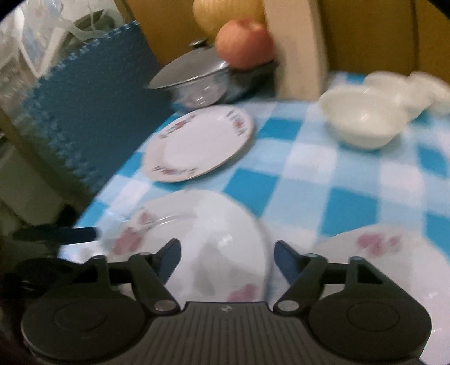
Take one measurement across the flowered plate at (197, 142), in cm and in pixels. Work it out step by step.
True span ~ 17.3 cm
Opposite edges: (142, 170), (250, 116)
Span in the image = sqrt((250 - 142)**2 + (170 - 116)**2) = 121 px
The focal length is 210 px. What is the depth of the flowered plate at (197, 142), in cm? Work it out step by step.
Distance = focal length * true span / span in the image = 210 * 17.3 / 121 = 30.0 cm
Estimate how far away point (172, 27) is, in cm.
45.3
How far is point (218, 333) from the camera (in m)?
0.046
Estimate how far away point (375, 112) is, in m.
0.210
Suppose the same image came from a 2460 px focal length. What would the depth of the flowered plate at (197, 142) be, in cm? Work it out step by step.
Distance = focal length * true span / span in the image = 2460 * 17.3 / 121 = 351.7 cm
